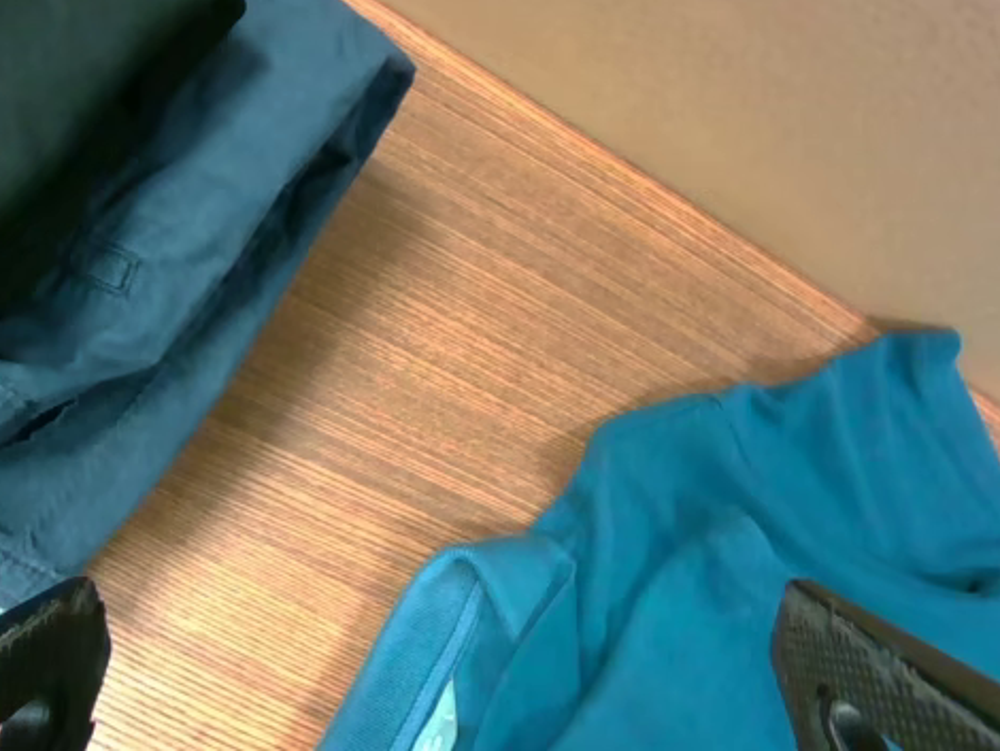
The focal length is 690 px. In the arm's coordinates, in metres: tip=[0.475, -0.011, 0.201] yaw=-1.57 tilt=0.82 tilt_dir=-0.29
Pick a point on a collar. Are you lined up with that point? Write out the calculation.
Collar: at (467, 645)
Where the gripper would land if it went straight down: (290, 600)
Error right in the picture ≈ 0.074 m
Error up in the picture ≈ -0.018 m
Picture right, in the arm's axes = (cos(yaw), sin(yaw)) = (cos(-1.57), sin(-1.57)) = (0.001, -1.000)
Picture up, in the arm's axes = (-sin(yaw), cos(yaw)) = (1.000, 0.001)
Move = error right × picture right + error up × picture up = 0.074 × (0.001, -1.000) + (-0.018) × (1.000, 0.001) = (-0.018, -0.074) m
New position = tip + move = (0.475, -0.011) + (-0.018, -0.074) = (0.457, -0.085) m
Distance to move = √((-0.018)² + (-0.074)²) = 0.076 m
Lined up (within 0.02 m)? 0.076 ≥ 0.02, so no
